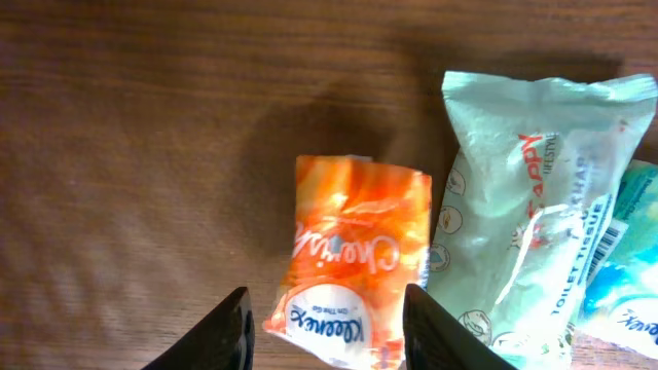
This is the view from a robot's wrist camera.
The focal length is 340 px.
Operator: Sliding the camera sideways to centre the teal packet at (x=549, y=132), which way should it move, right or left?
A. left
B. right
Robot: B
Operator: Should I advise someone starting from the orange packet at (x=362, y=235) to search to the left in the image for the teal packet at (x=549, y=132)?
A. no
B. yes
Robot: A
